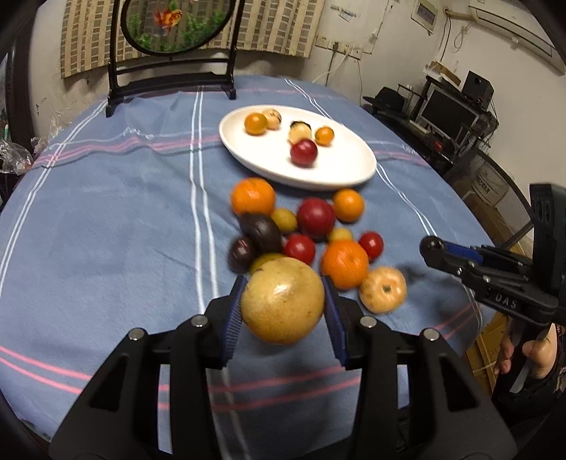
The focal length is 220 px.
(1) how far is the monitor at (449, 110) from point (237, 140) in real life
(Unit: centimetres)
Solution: 153cm.
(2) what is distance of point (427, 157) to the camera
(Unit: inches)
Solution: 36in.
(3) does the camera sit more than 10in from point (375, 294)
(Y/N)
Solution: N.
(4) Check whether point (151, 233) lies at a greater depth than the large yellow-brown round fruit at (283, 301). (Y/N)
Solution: Y.
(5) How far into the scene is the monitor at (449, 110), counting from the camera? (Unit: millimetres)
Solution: 997mm.
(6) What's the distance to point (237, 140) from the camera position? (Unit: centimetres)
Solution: 32cm.
